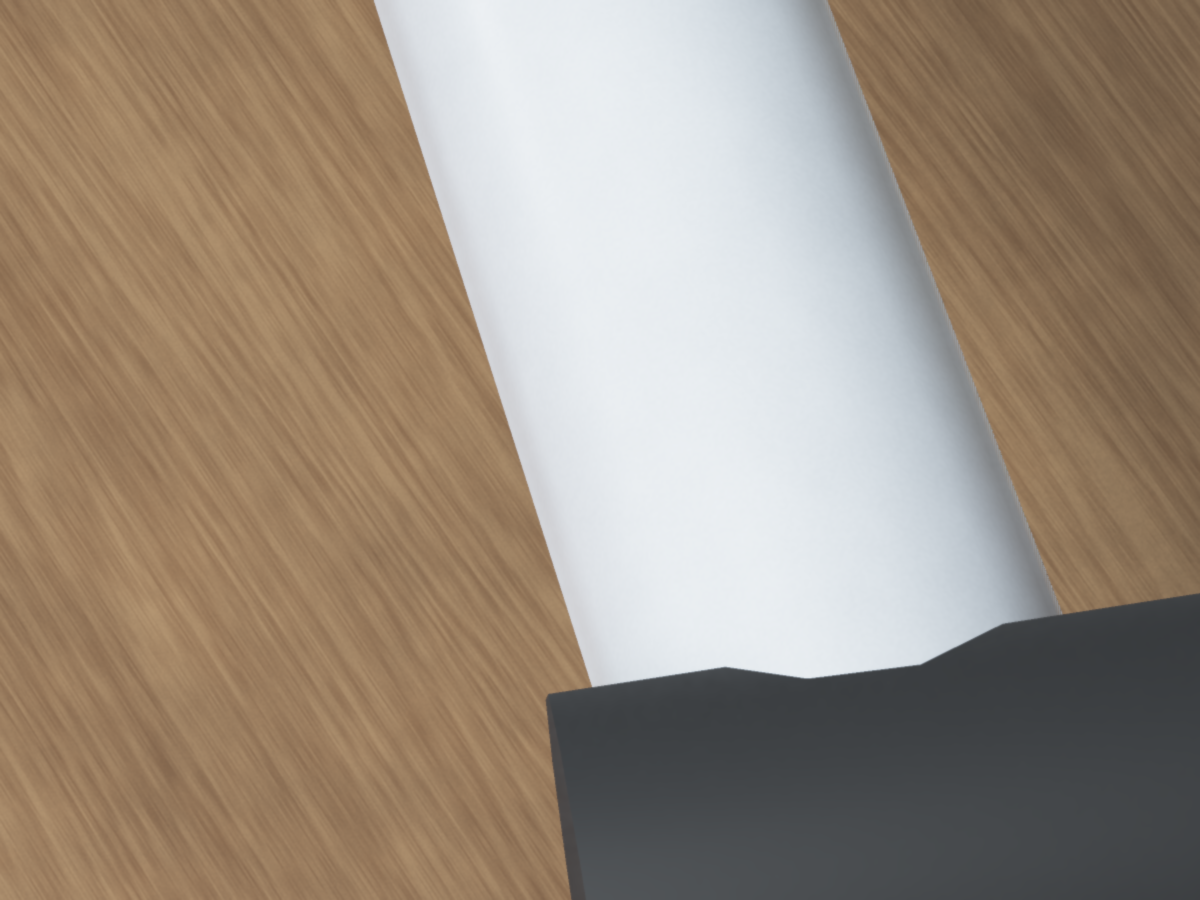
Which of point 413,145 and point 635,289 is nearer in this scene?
point 635,289

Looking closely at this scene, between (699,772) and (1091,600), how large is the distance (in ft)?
1.967

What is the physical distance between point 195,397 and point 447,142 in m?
0.525

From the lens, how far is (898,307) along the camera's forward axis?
679 mm

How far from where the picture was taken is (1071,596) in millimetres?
1210

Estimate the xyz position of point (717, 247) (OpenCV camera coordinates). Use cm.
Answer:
(1.7, -3.0, 67.6)

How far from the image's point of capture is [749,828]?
0.614m

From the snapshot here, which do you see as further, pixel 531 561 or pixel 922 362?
pixel 531 561

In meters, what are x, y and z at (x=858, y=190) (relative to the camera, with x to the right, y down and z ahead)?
(0.039, -0.039, 0.692)

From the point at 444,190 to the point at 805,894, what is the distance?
15.8 cm

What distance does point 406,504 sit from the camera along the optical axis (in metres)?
1.220

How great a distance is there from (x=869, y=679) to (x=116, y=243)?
25.13 inches

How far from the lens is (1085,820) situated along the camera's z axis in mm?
613

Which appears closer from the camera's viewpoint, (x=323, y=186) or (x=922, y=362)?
(x=922, y=362)

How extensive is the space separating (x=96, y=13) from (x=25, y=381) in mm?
110

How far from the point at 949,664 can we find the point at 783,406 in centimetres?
4.9

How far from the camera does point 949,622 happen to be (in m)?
0.644

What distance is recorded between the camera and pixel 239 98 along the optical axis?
125.8 centimetres

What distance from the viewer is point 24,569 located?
3.984ft

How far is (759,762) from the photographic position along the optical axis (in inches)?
24.48

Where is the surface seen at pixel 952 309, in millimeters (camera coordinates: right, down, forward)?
(96, -38, 1236)
